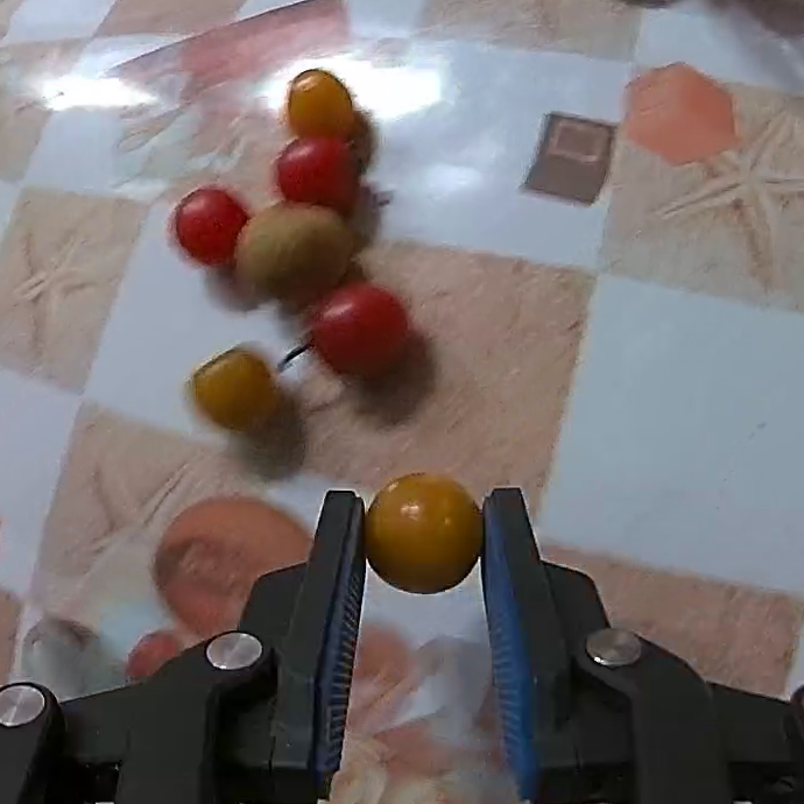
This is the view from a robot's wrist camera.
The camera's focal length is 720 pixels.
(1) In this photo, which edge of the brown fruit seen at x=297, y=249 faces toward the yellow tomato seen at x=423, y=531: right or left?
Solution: right
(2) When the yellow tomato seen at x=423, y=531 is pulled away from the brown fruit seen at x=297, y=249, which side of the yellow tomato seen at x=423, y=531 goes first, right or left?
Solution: right
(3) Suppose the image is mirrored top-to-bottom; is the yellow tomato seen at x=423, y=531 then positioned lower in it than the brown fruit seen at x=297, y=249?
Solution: no
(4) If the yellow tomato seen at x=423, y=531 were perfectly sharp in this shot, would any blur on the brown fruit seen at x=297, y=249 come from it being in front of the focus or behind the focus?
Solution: behind the focus
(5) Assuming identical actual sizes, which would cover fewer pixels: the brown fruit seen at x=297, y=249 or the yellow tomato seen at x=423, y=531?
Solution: the brown fruit
